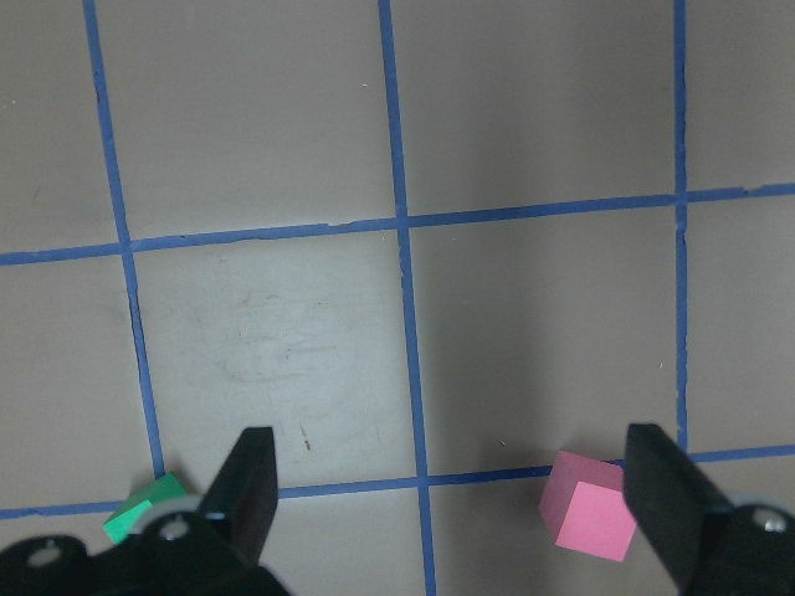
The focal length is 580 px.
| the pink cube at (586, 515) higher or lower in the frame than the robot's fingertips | Lower |
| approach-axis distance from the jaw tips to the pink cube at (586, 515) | 29.2 centimeters |
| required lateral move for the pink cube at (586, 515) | Right |
